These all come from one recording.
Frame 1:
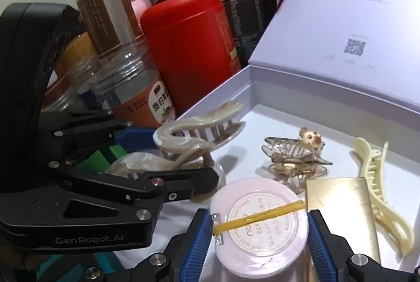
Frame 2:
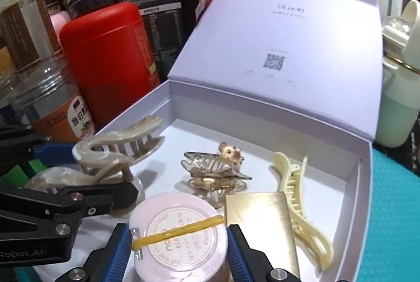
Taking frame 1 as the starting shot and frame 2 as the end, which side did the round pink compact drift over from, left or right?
Right.
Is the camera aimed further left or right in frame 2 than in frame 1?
Right.
